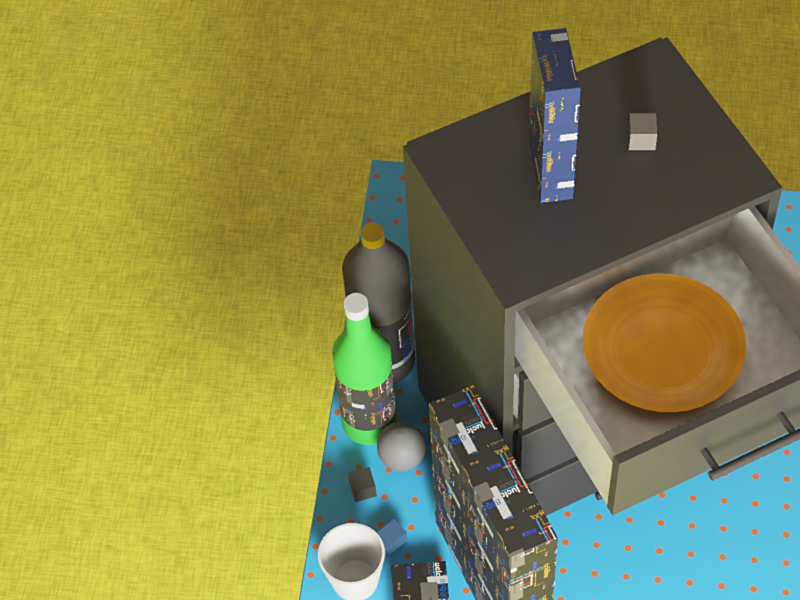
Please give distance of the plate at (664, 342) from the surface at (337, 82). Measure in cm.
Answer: 170 cm
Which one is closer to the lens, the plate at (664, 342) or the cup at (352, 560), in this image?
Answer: The plate
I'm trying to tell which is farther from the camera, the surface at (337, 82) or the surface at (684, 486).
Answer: The surface at (337, 82)
